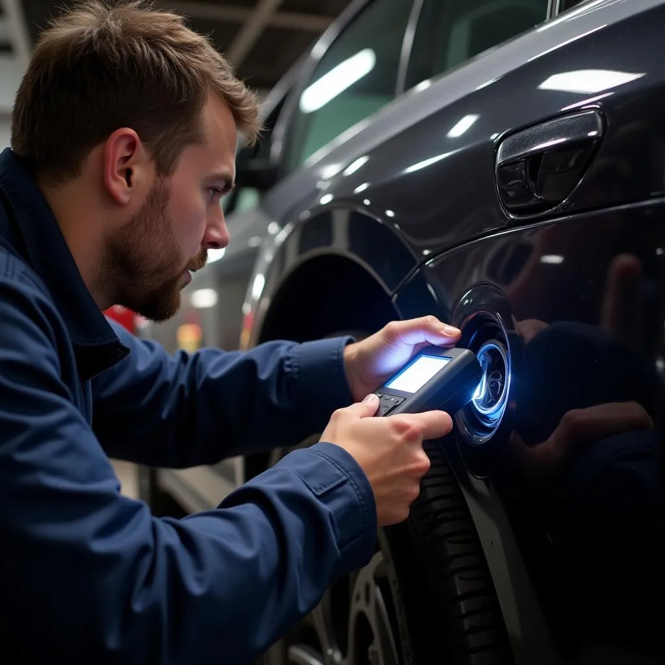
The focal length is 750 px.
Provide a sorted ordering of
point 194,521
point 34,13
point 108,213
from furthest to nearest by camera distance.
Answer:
point 34,13
point 108,213
point 194,521

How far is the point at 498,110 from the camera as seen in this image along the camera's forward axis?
799mm

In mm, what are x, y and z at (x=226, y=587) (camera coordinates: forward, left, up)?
(674, 95, -228)

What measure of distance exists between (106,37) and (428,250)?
0.49 meters

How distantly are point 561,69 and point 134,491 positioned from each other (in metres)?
3.46

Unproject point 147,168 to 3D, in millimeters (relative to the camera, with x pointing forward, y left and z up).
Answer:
(915, 225, 199)

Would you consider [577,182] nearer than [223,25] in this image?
Yes

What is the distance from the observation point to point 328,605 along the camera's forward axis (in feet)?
4.01

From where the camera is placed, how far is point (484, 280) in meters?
0.78

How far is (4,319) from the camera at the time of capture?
0.68 m

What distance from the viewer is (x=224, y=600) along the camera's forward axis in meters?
0.67

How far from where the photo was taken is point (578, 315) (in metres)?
0.65

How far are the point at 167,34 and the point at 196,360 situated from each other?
0.54 meters

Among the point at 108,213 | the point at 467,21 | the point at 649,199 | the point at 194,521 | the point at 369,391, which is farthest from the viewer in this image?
the point at 467,21

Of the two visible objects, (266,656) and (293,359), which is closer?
(293,359)

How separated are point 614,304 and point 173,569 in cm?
44

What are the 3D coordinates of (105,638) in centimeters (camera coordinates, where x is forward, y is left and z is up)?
(62, 19, -25)

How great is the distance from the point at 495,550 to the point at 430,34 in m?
1.03

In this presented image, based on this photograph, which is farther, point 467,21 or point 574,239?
point 467,21

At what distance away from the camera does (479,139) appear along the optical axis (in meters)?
0.81

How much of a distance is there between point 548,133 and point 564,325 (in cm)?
18

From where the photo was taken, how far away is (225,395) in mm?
1231

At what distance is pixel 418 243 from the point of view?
0.90 metres
